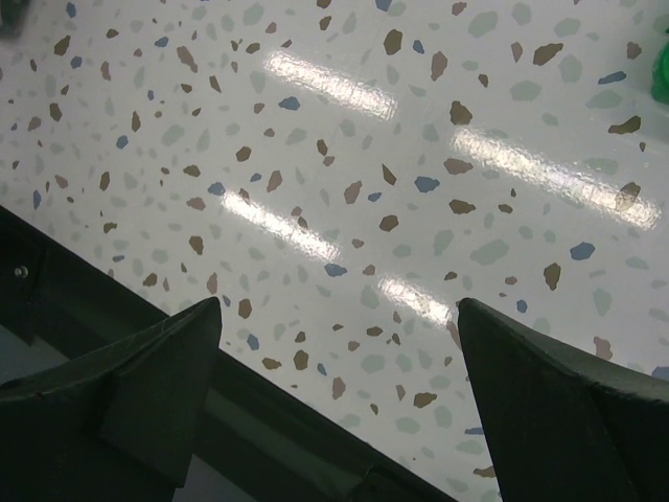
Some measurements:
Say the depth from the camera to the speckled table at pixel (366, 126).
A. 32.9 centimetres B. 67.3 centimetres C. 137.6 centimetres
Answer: A
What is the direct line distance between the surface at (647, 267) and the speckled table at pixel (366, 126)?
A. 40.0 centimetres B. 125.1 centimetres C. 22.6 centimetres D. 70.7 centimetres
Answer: C
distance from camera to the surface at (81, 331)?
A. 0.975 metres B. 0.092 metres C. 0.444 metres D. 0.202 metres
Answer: C
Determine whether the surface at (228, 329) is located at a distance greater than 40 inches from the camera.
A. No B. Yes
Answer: A
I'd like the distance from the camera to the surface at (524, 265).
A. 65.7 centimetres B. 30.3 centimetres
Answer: B
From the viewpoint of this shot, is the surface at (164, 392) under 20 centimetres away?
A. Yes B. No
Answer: A
